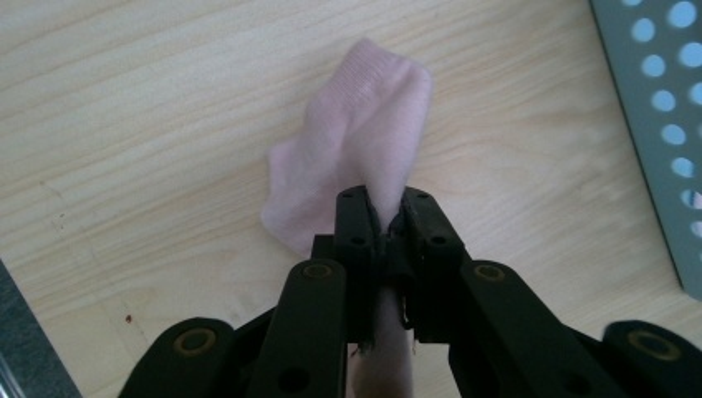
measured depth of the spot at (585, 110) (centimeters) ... 17
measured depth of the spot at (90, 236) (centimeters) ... 15
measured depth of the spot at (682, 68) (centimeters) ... 14
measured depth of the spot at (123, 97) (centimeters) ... 15
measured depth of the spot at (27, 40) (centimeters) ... 14
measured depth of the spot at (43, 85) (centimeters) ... 15
